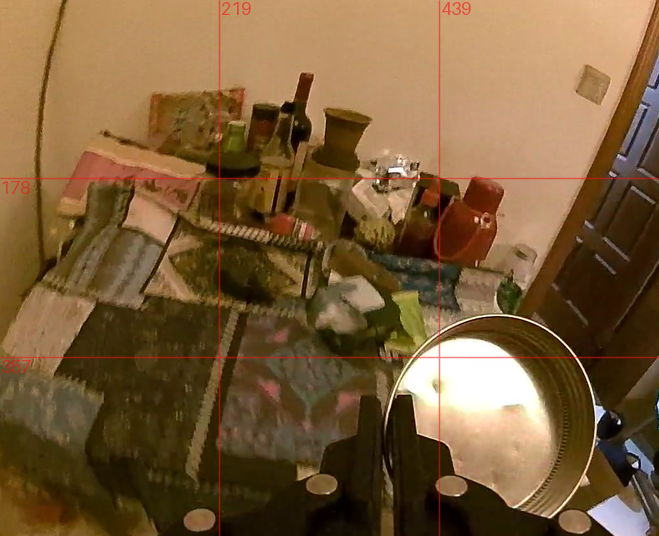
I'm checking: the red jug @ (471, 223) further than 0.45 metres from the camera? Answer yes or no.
yes
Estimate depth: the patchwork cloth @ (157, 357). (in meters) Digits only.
0.419
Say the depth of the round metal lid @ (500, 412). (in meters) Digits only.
0.136
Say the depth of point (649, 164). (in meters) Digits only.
1.306
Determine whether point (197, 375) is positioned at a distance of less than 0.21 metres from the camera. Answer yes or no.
no
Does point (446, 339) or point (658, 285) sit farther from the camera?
point (658, 285)
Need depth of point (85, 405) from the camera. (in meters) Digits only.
0.341
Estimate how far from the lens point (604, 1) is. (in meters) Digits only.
0.620
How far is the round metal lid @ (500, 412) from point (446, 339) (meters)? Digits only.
0.037
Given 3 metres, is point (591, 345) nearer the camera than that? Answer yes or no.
yes
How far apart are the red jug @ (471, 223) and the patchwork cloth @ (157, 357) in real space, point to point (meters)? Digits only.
0.510
